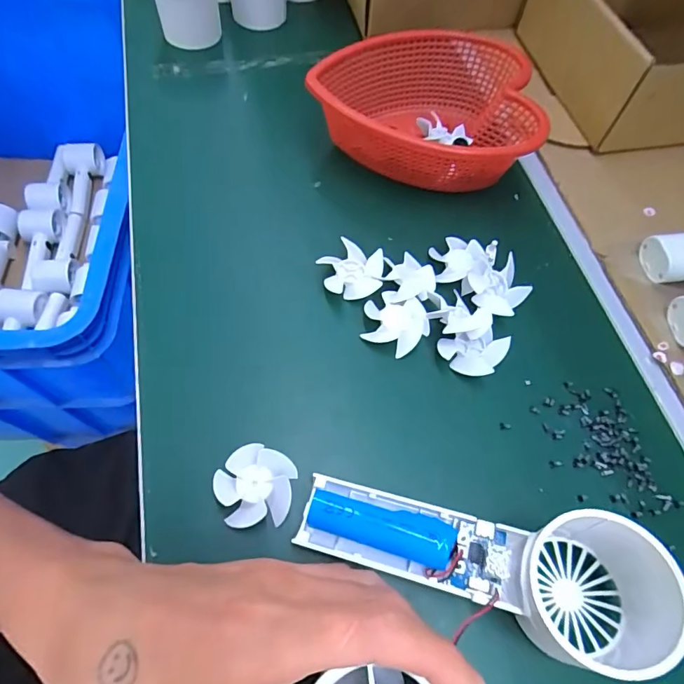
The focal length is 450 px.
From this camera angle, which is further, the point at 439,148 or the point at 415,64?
the point at 415,64

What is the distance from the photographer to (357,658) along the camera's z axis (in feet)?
0.482

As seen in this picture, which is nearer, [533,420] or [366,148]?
[533,420]

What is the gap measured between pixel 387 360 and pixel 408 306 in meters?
0.035

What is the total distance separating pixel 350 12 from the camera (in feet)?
1.469

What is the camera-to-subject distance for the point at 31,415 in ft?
1.750

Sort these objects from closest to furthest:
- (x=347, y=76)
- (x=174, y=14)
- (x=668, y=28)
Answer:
(x=347, y=76), (x=174, y=14), (x=668, y=28)

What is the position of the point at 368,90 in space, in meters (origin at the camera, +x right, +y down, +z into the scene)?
(0.021, -0.198, 0.359)

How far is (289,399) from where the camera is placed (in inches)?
11.40

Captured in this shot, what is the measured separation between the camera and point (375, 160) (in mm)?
323

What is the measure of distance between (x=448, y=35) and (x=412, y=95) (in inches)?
2.00

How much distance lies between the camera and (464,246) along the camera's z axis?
302 mm

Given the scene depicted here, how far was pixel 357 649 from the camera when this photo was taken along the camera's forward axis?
0.147 metres

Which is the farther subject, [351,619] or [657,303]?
[657,303]

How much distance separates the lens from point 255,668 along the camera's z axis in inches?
5.60

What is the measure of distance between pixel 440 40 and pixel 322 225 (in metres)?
0.166

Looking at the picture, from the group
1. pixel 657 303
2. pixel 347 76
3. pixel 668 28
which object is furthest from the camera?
pixel 668 28

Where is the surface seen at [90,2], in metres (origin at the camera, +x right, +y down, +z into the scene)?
(-0.332, -0.448, 0.600)

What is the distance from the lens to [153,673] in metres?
0.147

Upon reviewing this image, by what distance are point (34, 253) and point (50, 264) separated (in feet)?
0.169

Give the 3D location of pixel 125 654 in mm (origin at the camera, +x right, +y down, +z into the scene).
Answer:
(-73, 106, 154)

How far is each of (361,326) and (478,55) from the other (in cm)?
23.4

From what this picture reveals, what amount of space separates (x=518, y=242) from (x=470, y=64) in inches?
5.89
